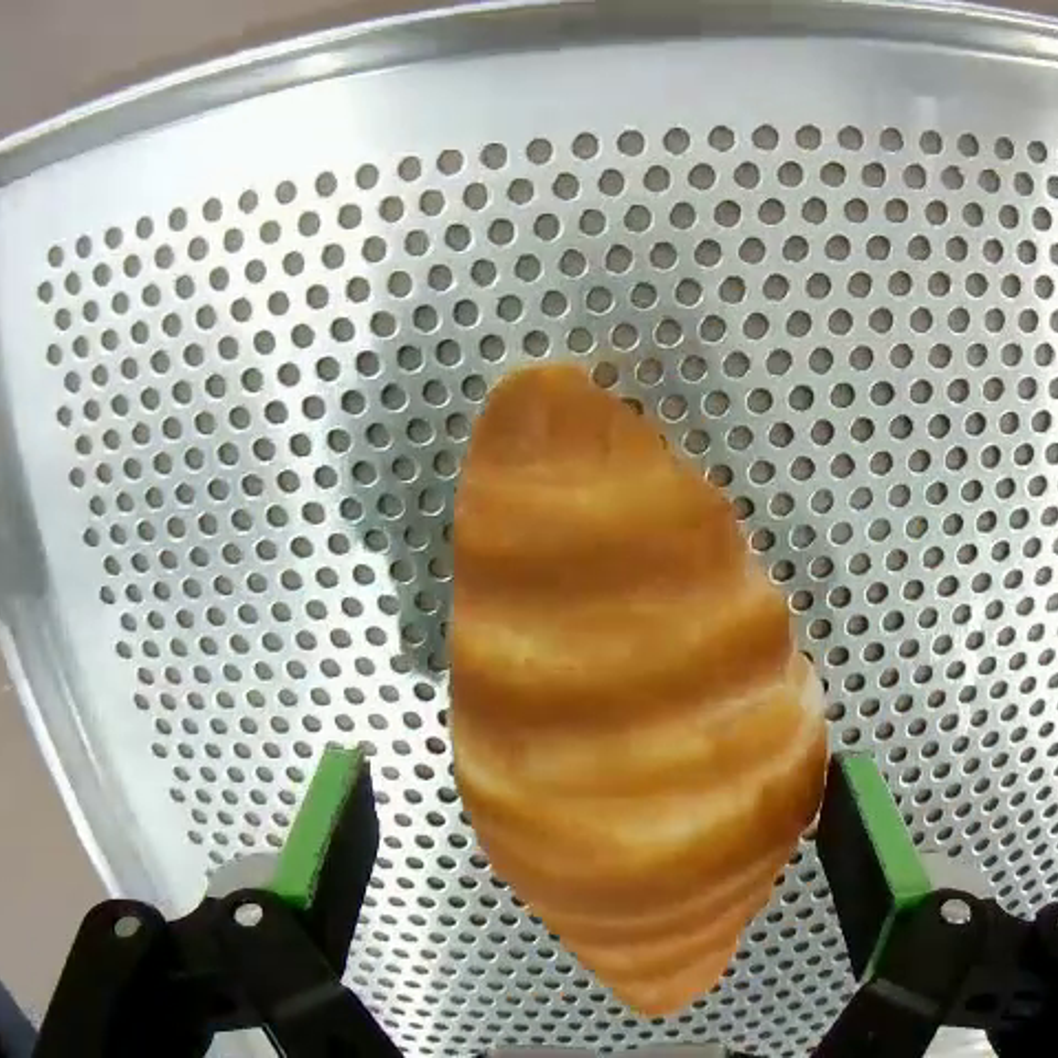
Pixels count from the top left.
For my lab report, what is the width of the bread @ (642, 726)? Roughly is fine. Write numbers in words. six centimetres
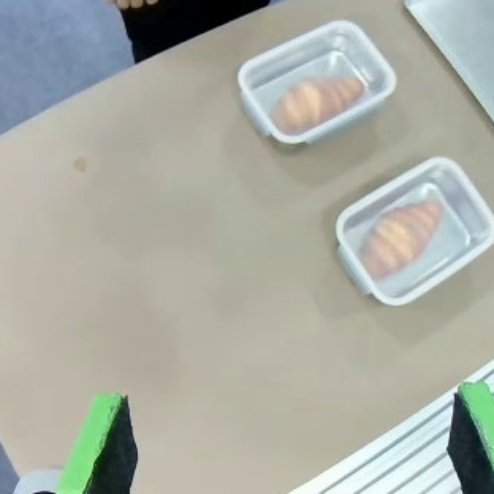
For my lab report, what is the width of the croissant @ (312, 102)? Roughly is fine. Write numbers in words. six centimetres
